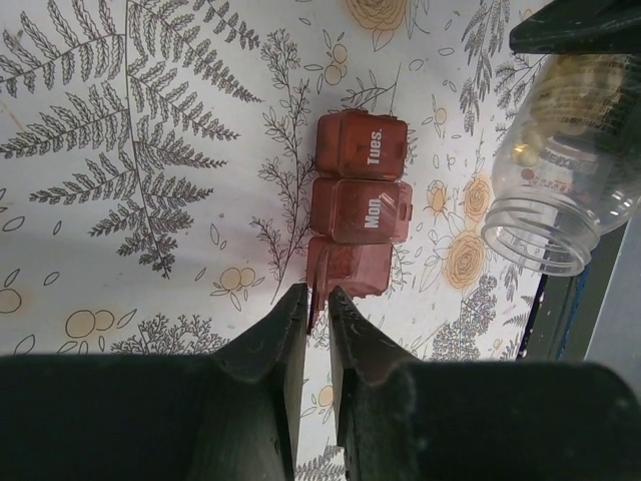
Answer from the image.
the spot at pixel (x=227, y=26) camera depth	15 centimetres
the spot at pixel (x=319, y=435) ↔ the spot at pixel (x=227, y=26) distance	21 centimetres
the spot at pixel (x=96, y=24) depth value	13 centimetres
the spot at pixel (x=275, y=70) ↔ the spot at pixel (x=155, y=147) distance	6 centimetres
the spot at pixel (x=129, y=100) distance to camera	14 centimetres
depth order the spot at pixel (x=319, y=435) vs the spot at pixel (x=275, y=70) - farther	the spot at pixel (x=319, y=435)
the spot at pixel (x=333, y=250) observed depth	17 centimetres
